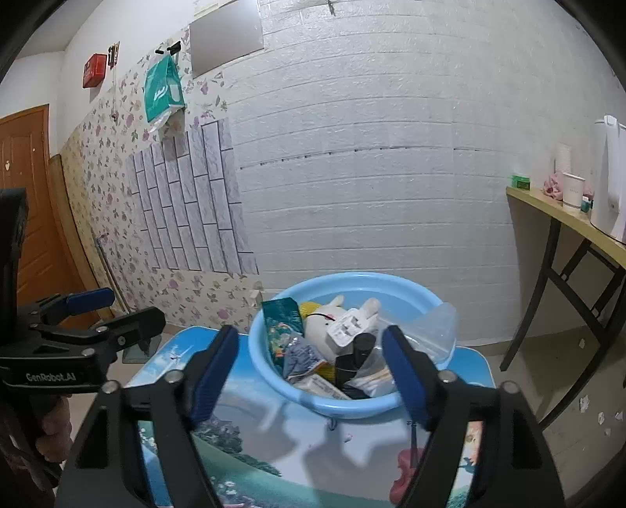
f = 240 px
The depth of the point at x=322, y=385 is 0.217 meters.
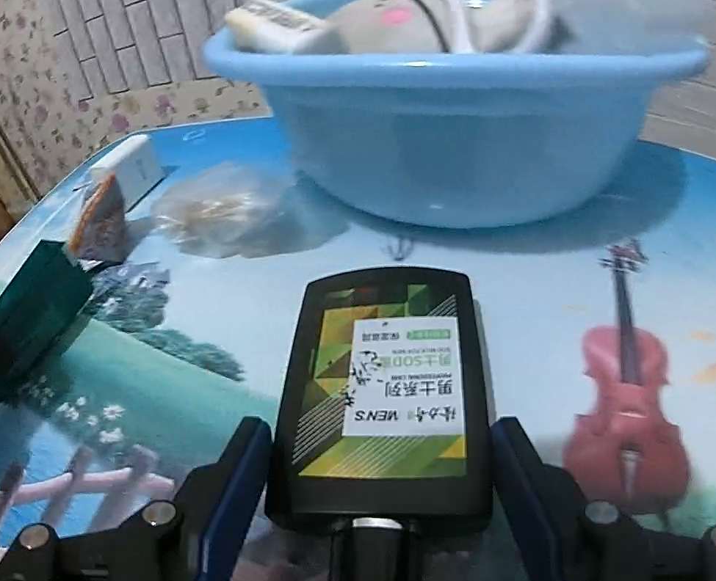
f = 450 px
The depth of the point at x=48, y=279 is 0.173 meters.
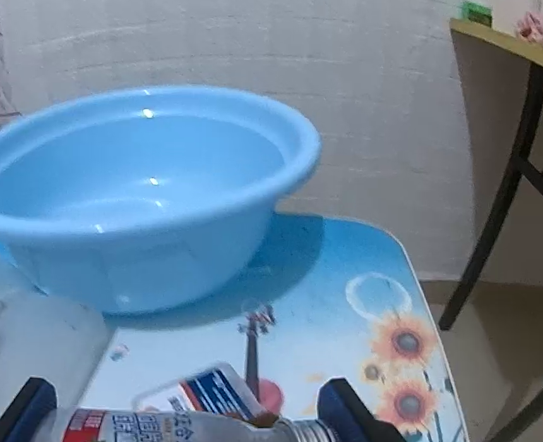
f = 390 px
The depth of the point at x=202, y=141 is 0.343 meters.
